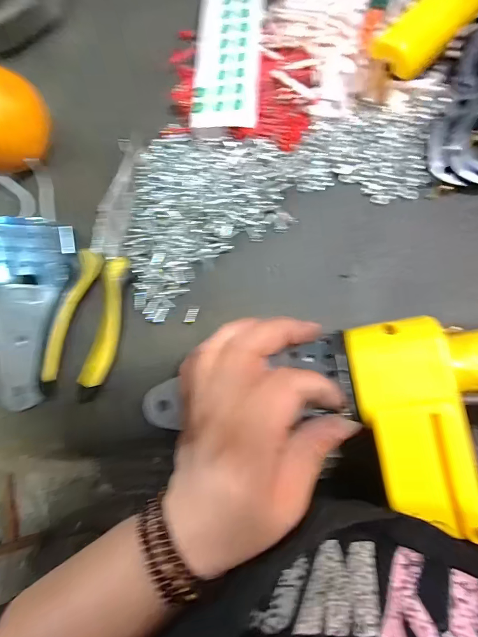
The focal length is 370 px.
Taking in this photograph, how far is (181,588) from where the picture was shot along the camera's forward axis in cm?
18.3

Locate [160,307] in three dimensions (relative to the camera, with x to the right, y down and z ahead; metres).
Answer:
(-0.058, -0.008, 0.270)

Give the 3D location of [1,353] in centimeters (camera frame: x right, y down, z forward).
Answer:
(-17.5, 2.6, 27.1)

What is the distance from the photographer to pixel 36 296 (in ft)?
0.888

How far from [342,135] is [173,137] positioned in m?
0.127

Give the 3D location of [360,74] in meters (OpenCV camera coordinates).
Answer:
(0.087, -0.175, 0.262)

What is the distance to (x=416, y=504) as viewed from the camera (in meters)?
0.185

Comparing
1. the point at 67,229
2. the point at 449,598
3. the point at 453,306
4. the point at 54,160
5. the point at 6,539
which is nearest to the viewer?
the point at 449,598

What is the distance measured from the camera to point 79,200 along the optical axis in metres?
0.317

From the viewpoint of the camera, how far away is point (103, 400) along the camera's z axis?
27.1 cm

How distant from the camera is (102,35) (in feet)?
1.065

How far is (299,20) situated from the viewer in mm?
270

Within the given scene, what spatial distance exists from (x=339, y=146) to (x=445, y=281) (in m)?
0.120

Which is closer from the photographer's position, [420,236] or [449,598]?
[449,598]

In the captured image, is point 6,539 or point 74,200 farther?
point 6,539

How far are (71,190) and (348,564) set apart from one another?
1.092ft

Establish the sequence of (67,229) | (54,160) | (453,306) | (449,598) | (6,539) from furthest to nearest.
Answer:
(6,539)
(54,160)
(67,229)
(453,306)
(449,598)

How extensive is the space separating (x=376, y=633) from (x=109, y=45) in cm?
45.4

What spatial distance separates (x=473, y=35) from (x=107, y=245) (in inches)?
11.22

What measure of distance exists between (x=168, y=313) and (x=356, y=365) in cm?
13.9

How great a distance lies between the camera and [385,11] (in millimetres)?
254

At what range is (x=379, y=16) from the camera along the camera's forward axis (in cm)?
25.6

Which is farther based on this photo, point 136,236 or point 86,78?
point 86,78
